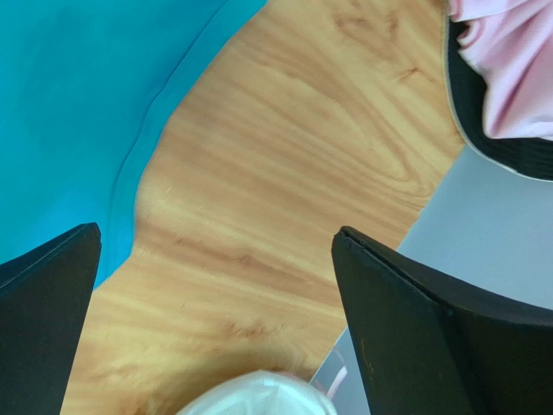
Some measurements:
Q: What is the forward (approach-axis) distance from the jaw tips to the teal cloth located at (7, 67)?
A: roughly 7.3 centimeters
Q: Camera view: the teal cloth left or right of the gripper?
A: left
